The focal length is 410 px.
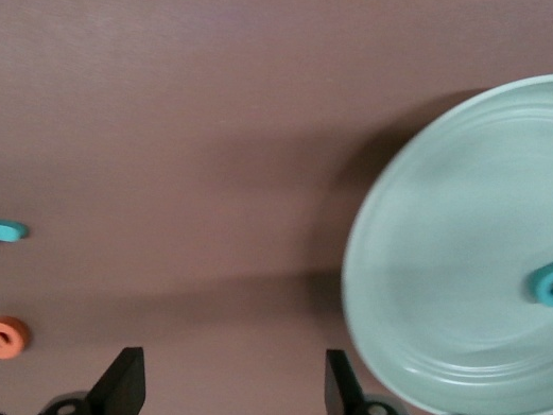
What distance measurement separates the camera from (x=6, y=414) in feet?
0.86

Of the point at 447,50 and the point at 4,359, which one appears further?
the point at 4,359

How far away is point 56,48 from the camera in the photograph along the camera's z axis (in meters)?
0.20

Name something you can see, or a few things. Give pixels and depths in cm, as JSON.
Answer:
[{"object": "green plate", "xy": [453, 278], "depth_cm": 24.2}]

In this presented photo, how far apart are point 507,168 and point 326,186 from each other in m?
0.10

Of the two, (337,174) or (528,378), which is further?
(528,378)

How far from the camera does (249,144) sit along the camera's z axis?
221 millimetres

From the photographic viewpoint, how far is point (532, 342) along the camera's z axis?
257 mm

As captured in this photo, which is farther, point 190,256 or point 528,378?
point 528,378

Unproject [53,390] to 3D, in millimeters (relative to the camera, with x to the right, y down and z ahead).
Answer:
(-146, 119, 259)

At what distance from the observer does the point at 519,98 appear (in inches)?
8.05

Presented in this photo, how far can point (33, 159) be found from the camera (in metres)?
0.22

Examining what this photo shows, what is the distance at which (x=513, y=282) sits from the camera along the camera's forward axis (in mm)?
246

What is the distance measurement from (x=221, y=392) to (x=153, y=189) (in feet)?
0.46

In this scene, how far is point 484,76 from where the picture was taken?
216 millimetres

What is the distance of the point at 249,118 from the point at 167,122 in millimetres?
44

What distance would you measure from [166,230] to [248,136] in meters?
0.07

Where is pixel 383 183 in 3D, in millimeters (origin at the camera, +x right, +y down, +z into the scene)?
(52, -12, 203)
